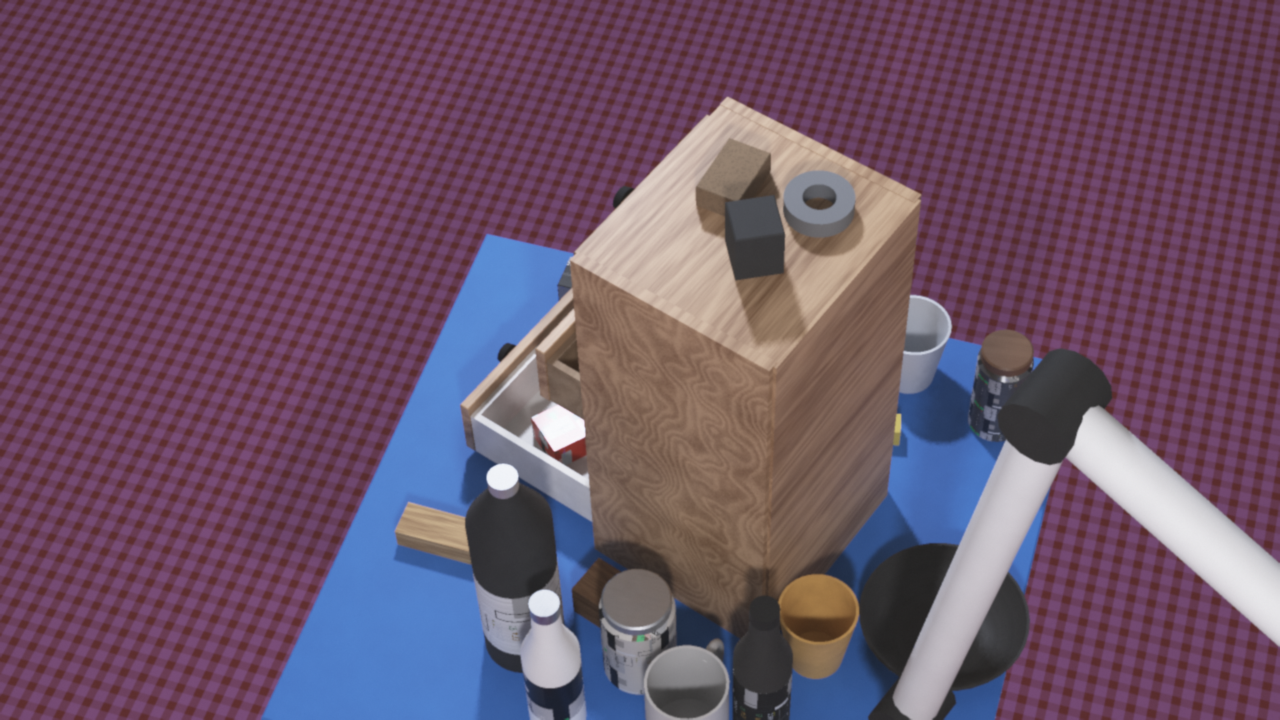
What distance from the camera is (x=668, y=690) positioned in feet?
7.348

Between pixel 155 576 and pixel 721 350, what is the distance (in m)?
1.692

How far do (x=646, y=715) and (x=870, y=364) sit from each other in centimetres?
42.7

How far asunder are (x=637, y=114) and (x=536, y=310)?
139.5cm

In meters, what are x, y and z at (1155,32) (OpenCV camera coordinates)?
(0.968, -0.615, 4.015)

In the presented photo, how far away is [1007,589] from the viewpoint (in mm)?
2299

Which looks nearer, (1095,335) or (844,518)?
(844,518)

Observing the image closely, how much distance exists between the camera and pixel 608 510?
2296mm

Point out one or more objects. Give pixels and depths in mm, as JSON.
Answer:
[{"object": "jar", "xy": [998, 379], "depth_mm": 2360}, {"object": "bottle", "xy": [762, 666], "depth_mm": 2111}]

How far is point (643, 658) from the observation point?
2.206m

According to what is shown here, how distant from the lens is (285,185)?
384.6cm

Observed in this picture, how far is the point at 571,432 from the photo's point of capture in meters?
2.418

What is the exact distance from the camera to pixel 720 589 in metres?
2.259

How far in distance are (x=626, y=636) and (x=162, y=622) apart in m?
1.346

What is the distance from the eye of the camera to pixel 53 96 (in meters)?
3.998

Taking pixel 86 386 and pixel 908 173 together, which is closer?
pixel 86 386

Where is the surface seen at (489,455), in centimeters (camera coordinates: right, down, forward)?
(-17.2, 10.9, 244.1)
